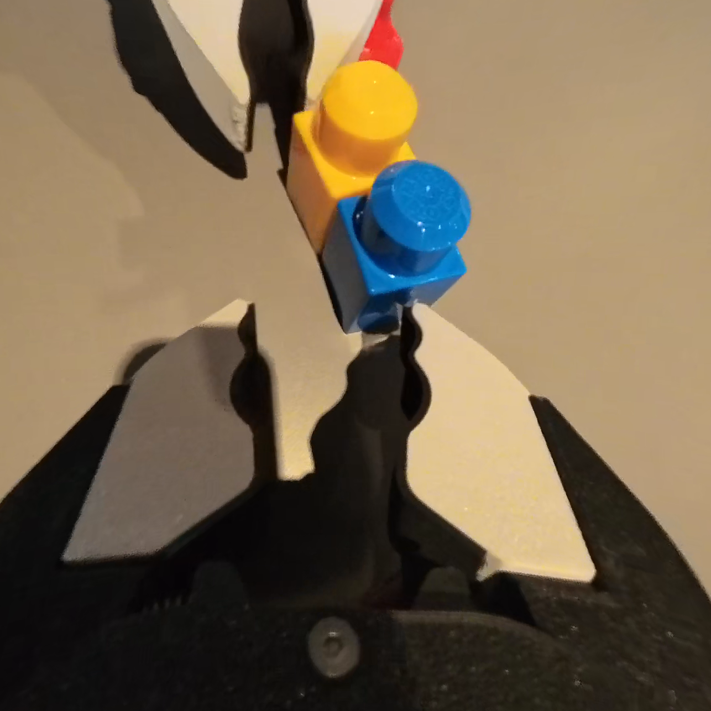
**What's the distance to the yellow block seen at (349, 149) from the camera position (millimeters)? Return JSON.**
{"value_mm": 120}

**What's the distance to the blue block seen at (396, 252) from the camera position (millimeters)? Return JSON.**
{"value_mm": 115}

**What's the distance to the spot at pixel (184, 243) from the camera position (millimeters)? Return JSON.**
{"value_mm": 154}

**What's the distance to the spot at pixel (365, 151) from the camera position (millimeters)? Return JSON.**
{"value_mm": 120}

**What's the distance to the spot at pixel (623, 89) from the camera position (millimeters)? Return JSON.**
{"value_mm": 219}

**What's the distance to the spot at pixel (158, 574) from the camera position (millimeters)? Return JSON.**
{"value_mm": 62}

